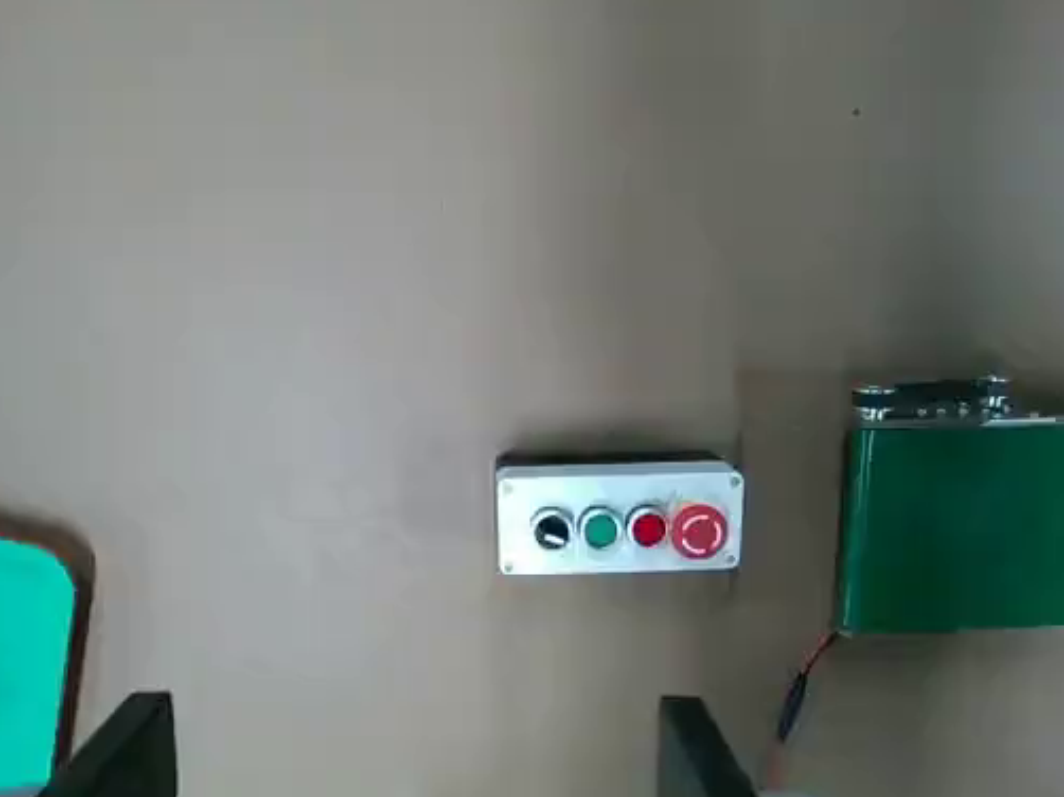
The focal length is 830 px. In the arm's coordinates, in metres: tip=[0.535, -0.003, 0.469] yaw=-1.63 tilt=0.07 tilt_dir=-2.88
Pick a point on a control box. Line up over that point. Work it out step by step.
Control box: at (586, 516)
Going straight down, the gripper lands at: (451, 388)
Error right in the picture: about 0.093 m
Error up in the picture: about -0.080 m
Picture right, in the arm's axes = (cos(yaw), sin(yaw)) = (cos(-1.63), sin(-1.63)) = (-0.059, -0.998)
Picture up, in the arm's axes = (-sin(yaw), cos(yaw)) = (0.998, -0.059)
Move = error right * picture right + error up * picture up = 0.093 * (-0.059, -0.998) + (-0.080) * (0.998, -0.059) = (-0.085, -0.088) m
Goal = tip + move = (0.535, -0.003) + (-0.085, -0.088) = (0.450, -0.091) m
Distance to move = sqrt((-0.085)^2 + (-0.088)^2) = 0.122 m
Lined up already (within 0.02 m)? 0.122 >= 0.02, so no
